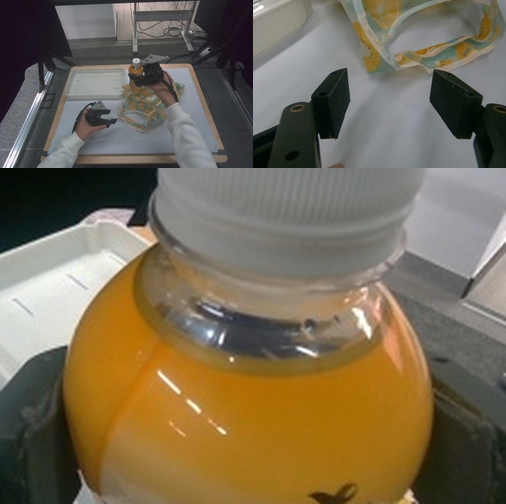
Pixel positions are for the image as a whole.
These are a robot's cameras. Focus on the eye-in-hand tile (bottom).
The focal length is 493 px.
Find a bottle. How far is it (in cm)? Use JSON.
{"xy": [247, 419], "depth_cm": 6.4}
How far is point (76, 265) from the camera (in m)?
0.529
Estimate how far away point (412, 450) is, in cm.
7.4
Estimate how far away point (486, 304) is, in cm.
160.6
